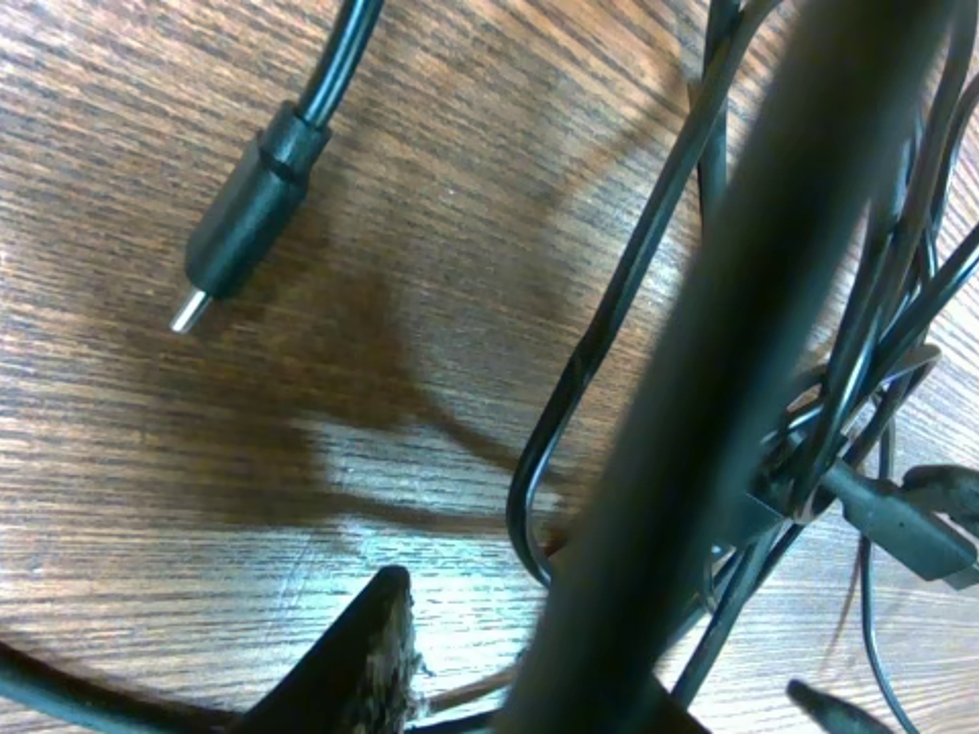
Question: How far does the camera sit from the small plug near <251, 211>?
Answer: Looks like 7.2 cm.

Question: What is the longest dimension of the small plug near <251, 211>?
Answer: It's about 3.0 cm long.

